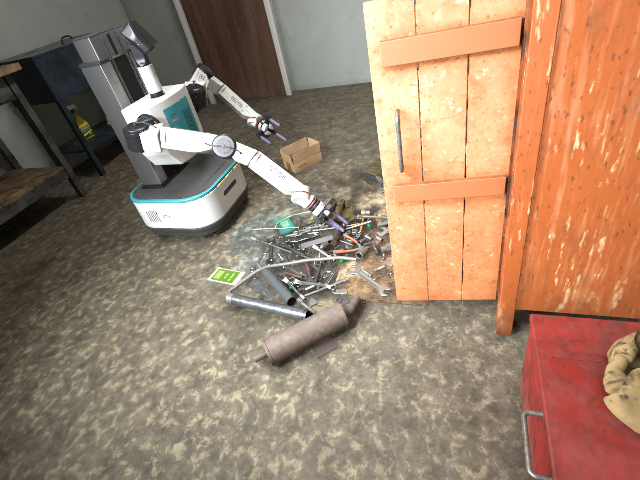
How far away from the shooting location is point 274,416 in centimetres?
118.6

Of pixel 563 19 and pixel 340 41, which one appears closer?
pixel 563 19

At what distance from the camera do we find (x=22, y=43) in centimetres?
289.8

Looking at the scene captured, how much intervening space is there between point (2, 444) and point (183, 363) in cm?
61.8

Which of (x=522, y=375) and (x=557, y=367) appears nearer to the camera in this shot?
(x=557, y=367)

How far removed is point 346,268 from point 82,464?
43.27 inches

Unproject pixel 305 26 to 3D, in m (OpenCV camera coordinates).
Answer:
(-0.125, -1.844, 3.381)

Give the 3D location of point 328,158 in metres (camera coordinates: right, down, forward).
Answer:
(0.054, -0.517, 2.484)

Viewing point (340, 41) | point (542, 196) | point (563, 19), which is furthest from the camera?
point (340, 41)

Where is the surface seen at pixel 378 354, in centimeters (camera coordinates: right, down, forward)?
(19.2, 37.5, 128.3)

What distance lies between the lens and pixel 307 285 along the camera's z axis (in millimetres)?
1608

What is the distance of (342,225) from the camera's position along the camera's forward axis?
6.023 ft

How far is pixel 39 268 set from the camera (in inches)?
84.08

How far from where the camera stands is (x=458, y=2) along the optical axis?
2.424 feet

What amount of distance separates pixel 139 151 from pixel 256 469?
51.95 inches

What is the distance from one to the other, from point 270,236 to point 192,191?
1.436 feet

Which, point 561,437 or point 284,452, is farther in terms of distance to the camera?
point 284,452

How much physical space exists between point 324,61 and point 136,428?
323.2 centimetres

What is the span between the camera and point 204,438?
3.856 ft

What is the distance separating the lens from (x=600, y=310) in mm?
1085

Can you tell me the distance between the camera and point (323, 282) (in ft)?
5.258

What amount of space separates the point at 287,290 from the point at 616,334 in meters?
1.041

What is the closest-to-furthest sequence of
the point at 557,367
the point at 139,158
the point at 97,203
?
the point at 557,367 → the point at 139,158 → the point at 97,203
